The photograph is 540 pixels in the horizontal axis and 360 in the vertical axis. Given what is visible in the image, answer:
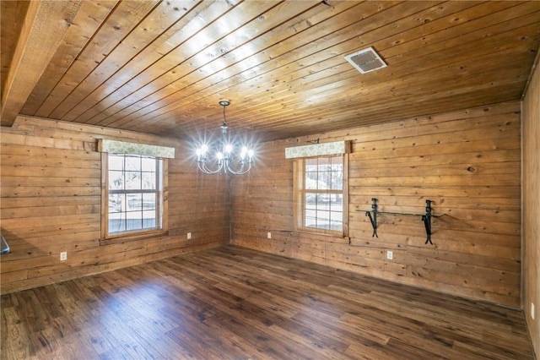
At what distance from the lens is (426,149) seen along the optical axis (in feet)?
12.0

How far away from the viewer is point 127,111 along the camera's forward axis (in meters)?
3.41

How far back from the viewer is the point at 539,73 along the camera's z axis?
2.02m

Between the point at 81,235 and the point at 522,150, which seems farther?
the point at 81,235

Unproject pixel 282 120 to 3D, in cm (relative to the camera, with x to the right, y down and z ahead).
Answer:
(18, -88, 393)

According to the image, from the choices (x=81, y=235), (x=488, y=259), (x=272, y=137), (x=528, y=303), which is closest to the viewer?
(x=528, y=303)

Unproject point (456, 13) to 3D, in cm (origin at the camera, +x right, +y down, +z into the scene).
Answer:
(103, -93, 148)

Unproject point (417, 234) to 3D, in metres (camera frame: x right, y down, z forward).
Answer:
(2.06, 0.76, 3.71)

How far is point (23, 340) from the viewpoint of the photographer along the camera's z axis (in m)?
2.36

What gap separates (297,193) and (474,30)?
377cm

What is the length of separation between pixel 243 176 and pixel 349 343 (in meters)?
4.24

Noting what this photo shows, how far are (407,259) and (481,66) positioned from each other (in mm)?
2630

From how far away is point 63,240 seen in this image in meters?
3.90

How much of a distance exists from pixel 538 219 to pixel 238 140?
4624 millimetres

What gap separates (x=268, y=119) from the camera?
3887 millimetres

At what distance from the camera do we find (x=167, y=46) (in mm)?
1834

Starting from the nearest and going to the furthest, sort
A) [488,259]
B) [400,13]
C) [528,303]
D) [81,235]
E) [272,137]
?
1. [400,13]
2. [528,303]
3. [488,259]
4. [81,235]
5. [272,137]

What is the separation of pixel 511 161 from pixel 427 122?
1.03 meters

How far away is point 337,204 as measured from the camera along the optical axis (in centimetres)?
462

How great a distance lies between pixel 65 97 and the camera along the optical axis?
2867 mm

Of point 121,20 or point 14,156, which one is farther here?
point 14,156

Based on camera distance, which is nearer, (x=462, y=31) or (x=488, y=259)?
(x=462, y=31)

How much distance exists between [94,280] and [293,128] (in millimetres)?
3785
